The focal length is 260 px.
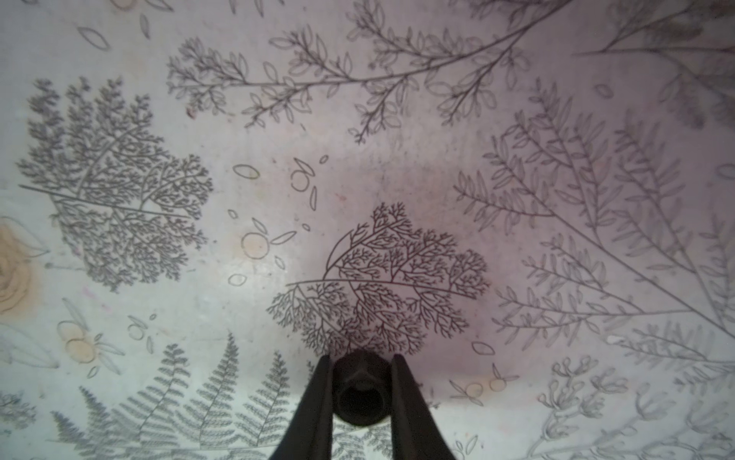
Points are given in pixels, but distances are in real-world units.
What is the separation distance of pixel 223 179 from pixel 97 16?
0.167ft

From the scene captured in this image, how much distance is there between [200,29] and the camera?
0.07 m

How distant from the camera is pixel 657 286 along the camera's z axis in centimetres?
8.9

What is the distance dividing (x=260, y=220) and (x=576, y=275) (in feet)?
0.36

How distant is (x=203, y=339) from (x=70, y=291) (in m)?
0.05

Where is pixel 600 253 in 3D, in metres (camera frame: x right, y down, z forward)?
(0.080, 0.009, 0.086)

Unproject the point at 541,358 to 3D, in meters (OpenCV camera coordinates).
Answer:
(0.067, 0.046, 0.097)

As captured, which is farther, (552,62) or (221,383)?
(221,383)

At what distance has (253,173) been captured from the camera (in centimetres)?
8.1

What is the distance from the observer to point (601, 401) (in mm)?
101

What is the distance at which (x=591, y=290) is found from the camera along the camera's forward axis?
9.0 centimetres

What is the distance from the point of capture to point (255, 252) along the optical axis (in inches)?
3.46

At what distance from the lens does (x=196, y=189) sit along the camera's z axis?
0.272 feet

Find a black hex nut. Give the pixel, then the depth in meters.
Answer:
[360, 392], 0.092 meters

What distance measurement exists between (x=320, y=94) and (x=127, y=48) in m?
0.06

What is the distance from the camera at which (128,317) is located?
0.10 metres

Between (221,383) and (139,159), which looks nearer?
(139,159)
